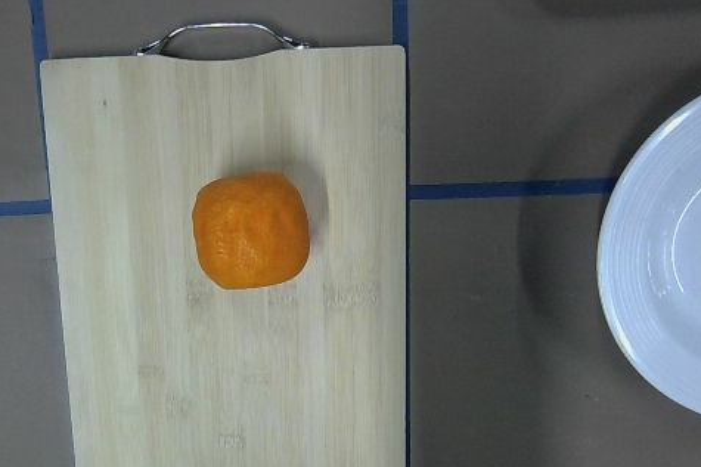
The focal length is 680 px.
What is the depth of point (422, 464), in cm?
49.6
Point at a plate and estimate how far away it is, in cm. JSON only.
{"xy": [676, 232], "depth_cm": 43.9}
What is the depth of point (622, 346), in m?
0.44
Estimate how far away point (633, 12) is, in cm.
42.7
